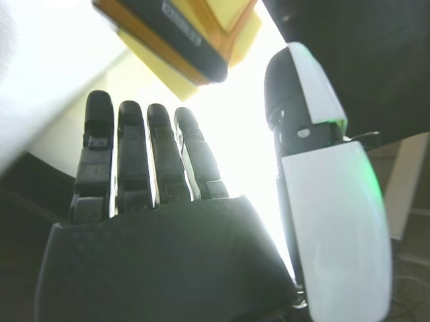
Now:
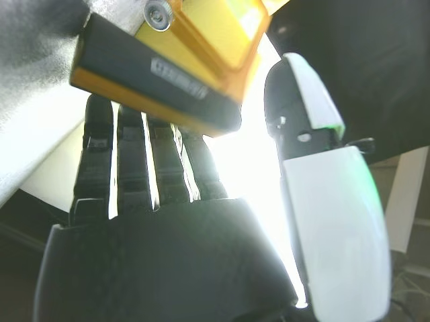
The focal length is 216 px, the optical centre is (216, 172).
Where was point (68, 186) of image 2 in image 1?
[74, 151]
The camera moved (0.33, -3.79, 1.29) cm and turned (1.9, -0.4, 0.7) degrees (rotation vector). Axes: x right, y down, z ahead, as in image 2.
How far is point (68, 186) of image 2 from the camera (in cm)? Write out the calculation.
In image 1: (74, 151)
Lens distortion: small
Corrected for the turn = (74, 151) rotated by (-1.9, 0.4, -0.7) degrees = (76, 160)
Shift in y = 160 - 186 = -26 px
Pixels from centre = 160 - 172 = -12 px
Depth = (focal length * move down - pixels from centre * move ahead) / shift = (216 * (-3.79) - (-12) * 1.29) / (-26) = (-818.64 - (-15.48)) / (-26) = -803.16 / (-26) = 30.9 cm
